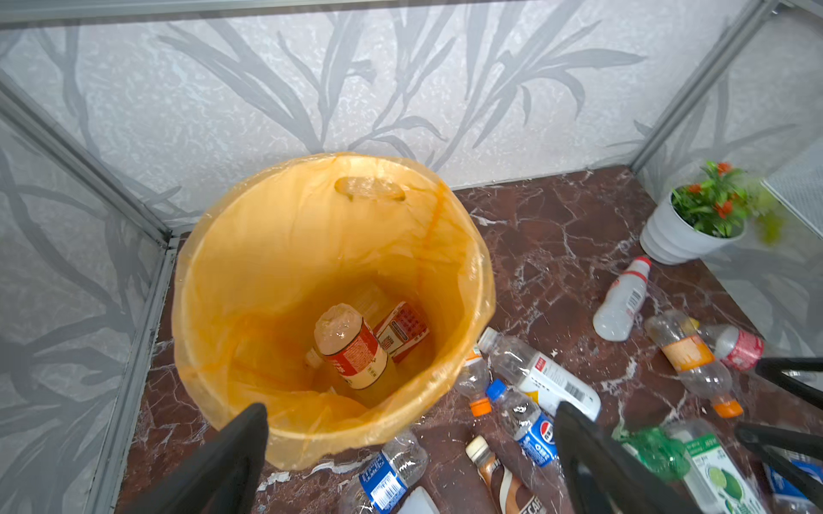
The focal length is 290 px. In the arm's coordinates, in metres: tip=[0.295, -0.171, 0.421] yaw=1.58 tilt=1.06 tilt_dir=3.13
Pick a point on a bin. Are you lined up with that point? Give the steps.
Bin: pixel (330, 222)
Spot straight below the gripper: (401, 449)
Error right in the image: about -0.101 m
Error up in the image: about 0.240 m
Image right, in the arm's axes = (cos(yaw), sin(yaw)) = (cos(1.58), sin(1.58)) = (-0.009, 1.000)
Image up, in the arm's axes = (-sin(yaw), cos(yaw)) = (-1.000, -0.009)
Move = error right * image right + error up * image up = -0.101 * (-0.009, 1.000) + 0.240 * (-1.000, -0.009) = (-0.239, -0.103) m
New position = tip + move = (0.295, -0.171) + (-0.239, -0.103) = (0.056, -0.274) m
Length of the move = sqrt((-0.239)^2 + (-0.103)^2) = 0.260 m
Lined up (within 0.02 m)? 0.260 >= 0.02, so no
